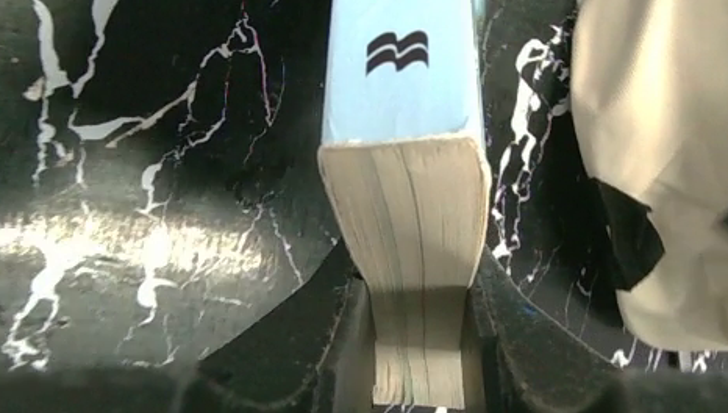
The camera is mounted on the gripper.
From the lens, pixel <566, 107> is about 13.6 inches away.
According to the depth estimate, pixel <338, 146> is 3.5 inches from the camera.
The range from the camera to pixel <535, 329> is 3.6 inches.
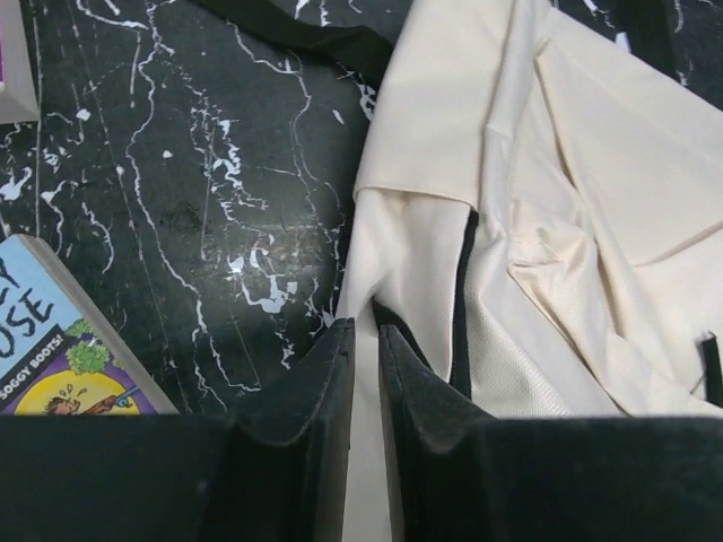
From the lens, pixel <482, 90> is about 9.6 inches away.
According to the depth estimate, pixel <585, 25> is 13.2 inches from the camera.
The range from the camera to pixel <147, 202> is 10.9 inches.
